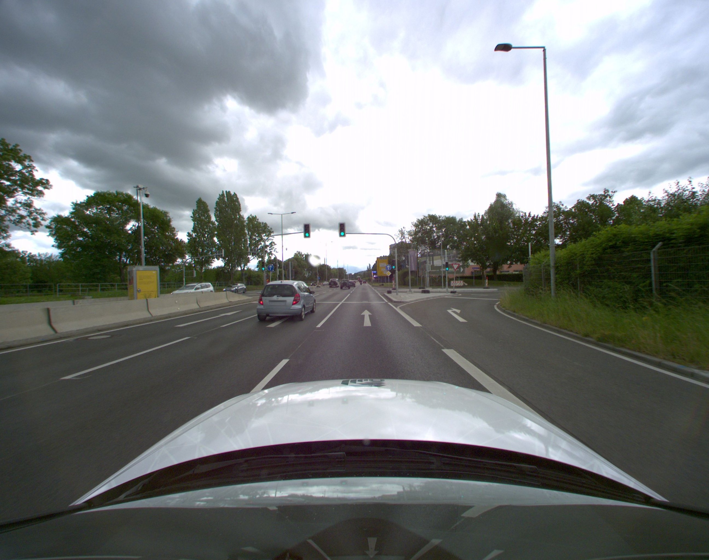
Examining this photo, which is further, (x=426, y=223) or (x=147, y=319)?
(x=426, y=223)

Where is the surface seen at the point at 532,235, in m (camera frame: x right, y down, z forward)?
(28.03, -6.89, 43.00)

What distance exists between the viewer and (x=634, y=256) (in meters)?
8.25

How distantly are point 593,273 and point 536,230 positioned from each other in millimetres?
41718

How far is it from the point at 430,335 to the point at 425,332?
1.48 ft

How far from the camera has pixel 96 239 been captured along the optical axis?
3210cm

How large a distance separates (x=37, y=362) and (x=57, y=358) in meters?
0.25

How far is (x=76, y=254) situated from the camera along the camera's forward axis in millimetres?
31743

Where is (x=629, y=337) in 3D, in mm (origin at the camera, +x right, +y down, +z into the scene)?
(5631, 1215, 5527)

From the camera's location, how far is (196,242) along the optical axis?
44.4 m

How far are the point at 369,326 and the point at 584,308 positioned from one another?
6.15m

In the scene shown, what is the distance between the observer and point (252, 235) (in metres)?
67.8

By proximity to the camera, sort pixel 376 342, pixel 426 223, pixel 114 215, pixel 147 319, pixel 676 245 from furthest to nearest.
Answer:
1. pixel 426 223
2. pixel 114 215
3. pixel 147 319
4. pixel 676 245
5. pixel 376 342

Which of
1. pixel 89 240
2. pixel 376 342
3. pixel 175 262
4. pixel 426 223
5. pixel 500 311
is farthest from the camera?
pixel 426 223

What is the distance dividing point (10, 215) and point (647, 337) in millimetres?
44407

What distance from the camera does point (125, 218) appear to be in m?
35.8

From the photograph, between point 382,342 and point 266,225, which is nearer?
point 382,342

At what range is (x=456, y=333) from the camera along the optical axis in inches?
296

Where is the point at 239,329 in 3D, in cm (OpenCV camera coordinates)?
(-385, 162, 853)

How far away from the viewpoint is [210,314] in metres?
12.4

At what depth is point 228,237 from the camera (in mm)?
56816

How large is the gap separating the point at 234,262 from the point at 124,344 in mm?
54168

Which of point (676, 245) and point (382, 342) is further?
point (676, 245)
